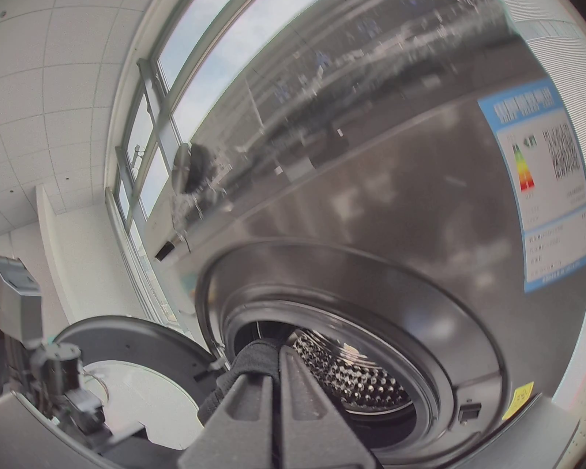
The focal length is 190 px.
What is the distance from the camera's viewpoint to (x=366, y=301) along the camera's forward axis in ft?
0.452

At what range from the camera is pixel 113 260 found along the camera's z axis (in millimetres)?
2601

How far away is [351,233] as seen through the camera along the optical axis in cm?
12.6

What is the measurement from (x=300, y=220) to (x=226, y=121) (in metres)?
0.111

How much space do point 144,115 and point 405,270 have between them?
2602 millimetres

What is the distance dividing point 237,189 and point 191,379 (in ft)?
1.165

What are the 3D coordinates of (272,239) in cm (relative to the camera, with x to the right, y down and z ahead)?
(-1.8, 0.4, 16.3)

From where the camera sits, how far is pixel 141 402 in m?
0.193

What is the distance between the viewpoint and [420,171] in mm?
94

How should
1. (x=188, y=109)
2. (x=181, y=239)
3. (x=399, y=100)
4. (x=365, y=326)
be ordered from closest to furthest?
(x=399, y=100), (x=365, y=326), (x=181, y=239), (x=188, y=109)

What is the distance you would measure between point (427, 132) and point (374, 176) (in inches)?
1.53

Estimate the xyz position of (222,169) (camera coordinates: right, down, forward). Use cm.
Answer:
(-6.2, -5.9, 15.8)

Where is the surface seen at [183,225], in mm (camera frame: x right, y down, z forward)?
(-142, -13, 223)

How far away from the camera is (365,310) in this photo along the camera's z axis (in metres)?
0.141

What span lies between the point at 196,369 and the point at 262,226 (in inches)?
12.45

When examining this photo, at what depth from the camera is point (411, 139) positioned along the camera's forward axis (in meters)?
0.091

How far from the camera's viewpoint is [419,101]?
0.081 meters

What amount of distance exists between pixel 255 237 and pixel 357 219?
92 millimetres

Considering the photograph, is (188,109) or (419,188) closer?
(419,188)

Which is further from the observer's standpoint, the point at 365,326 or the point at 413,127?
the point at 365,326

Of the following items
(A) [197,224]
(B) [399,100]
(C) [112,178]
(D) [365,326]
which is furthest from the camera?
(C) [112,178]

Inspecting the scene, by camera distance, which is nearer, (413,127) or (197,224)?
(413,127)

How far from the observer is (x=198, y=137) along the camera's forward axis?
0.585ft
